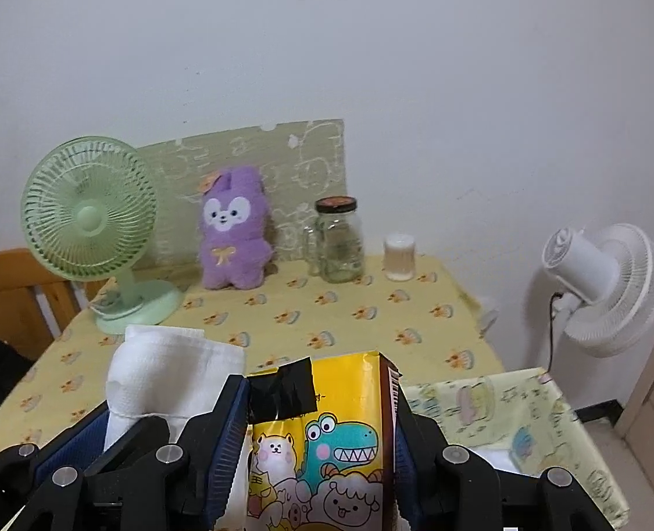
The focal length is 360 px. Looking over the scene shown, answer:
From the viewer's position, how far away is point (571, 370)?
91.2 cm

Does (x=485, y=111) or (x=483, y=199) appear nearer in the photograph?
(x=485, y=111)

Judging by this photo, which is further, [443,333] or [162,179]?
[162,179]

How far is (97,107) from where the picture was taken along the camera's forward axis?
593mm

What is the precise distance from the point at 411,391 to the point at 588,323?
57.0 centimetres

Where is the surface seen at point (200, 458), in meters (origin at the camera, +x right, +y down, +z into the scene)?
(-0.030, 0.046, 0.073)

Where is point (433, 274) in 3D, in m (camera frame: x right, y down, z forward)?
(0.196, 0.015, 0.638)

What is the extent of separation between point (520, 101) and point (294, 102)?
455 mm

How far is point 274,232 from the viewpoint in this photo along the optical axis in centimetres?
72.0

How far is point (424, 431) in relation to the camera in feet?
0.279

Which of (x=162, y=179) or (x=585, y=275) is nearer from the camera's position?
(x=585, y=275)

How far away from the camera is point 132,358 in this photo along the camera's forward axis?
11.4 centimetres

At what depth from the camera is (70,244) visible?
0.409 m

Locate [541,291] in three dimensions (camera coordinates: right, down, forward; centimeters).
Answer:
(53.3, 5.5, 77.5)

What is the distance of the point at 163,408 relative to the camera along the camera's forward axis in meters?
0.115

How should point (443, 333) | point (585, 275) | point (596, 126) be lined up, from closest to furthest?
point (443, 333), point (585, 275), point (596, 126)

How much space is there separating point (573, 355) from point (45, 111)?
5.128 feet

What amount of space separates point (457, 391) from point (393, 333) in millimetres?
232

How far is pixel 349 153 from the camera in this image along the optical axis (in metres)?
0.660

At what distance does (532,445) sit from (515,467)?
37mm

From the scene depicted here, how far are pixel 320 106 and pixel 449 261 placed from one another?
1.356 feet

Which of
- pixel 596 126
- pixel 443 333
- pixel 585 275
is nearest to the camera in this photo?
pixel 443 333

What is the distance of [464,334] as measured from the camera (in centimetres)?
46.3
